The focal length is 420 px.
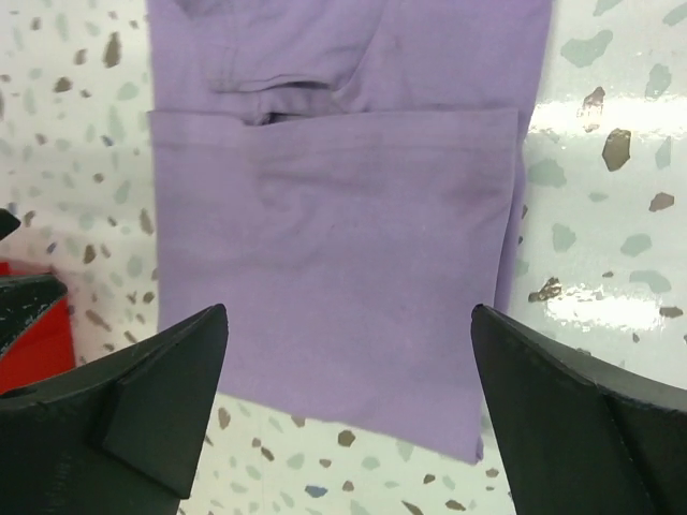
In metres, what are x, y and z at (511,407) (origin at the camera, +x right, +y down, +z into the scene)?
(0.042, 0.038, 0.111)

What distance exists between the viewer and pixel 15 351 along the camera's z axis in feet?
1.084

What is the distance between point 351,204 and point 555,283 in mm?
127

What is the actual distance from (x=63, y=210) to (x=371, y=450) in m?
0.318

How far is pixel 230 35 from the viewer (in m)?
0.264

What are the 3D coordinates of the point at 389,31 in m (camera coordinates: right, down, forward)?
(0.020, -0.128, 0.232)

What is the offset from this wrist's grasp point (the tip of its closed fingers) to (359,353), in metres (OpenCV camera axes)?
(0.006, 0.043, 0.137)

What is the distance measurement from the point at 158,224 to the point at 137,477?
10.49 inches

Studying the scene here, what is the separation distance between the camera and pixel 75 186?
13.44 inches

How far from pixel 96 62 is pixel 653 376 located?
1.365 feet

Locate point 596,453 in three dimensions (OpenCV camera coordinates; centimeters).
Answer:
(4.3, 3.3, 7.3)

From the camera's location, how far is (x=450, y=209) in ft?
0.797

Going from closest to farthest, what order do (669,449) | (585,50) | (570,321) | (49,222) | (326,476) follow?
(669,449) < (585,50) < (570,321) < (326,476) < (49,222)

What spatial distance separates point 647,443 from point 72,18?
40.2cm

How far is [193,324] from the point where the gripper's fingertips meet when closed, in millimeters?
53

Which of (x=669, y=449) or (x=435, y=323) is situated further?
(x=435, y=323)

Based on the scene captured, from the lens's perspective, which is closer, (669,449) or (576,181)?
(669,449)

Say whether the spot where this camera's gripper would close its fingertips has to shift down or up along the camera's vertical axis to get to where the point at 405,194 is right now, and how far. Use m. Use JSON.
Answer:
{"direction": "up", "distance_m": 0.059}

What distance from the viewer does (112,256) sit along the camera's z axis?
0.346m

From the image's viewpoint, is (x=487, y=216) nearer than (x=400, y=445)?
Yes

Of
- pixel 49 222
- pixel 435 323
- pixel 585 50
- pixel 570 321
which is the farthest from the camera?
pixel 49 222

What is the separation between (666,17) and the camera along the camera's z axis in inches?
7.50

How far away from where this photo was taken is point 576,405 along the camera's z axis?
7.9 centimetres

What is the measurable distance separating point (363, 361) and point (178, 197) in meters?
0.178

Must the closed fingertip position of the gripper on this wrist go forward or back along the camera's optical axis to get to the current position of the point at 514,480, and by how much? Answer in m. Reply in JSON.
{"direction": "back", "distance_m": 0.040}

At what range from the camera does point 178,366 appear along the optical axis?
107mm

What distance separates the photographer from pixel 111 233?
0.340m
